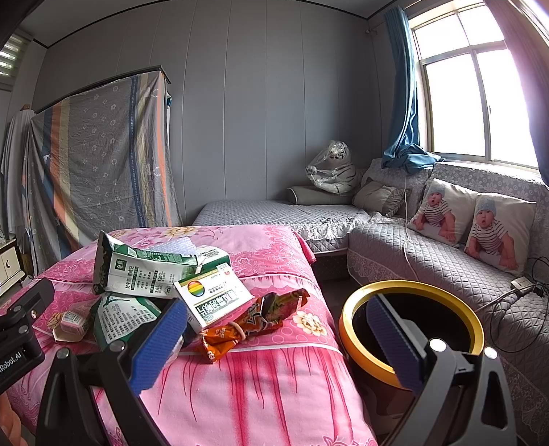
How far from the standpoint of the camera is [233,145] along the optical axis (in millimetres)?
2010

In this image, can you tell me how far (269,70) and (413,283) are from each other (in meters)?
2.274

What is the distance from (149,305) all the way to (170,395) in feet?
0.378

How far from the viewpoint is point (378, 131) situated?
2.278 meters

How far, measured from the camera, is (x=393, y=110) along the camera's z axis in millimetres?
1651

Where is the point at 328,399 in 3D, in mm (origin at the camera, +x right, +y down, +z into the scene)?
(53, 171, 161)

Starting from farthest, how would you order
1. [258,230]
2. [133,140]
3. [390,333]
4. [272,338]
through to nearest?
[133,140]
[258,230]
[272,338]
[390,333]

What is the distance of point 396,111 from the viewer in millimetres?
1617

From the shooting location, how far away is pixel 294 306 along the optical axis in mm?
252

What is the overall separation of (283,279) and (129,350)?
348 mm

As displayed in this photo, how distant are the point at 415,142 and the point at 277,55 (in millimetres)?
1620

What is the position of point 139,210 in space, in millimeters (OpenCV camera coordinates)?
(-1000, -109, 1441)

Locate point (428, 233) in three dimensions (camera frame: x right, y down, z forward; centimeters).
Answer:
(88.4, 4.8, 106.4)

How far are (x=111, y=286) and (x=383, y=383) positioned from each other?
0.371 meters

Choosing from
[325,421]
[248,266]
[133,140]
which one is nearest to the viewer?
[325,421]

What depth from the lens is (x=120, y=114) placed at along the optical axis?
123.5cm

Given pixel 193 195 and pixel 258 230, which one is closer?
pixel 258 230

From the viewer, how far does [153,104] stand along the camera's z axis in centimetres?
129.2

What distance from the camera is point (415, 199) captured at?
142.5 centimetres

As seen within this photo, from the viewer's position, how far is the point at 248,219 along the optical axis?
1.388 meters

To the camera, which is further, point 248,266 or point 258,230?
point 258,230

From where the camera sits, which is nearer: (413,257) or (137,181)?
(413,257)

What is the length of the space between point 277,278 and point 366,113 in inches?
98.51
